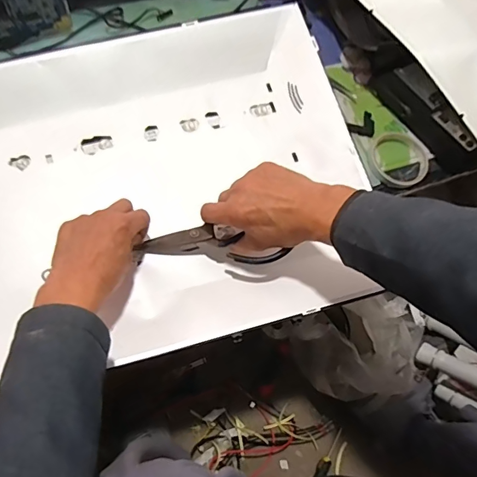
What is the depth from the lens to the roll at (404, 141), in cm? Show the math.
Edge pixels: (369, 157), (429, 157)
Actual size across the line of sight ~ 8.7 cm
Size in pixels = 429 - 369 = 60 px
Focal length ~ 420 px
Depth = focal length * actual size / size in pixels = 420 * 8.7 / 60 = 60.9 cm
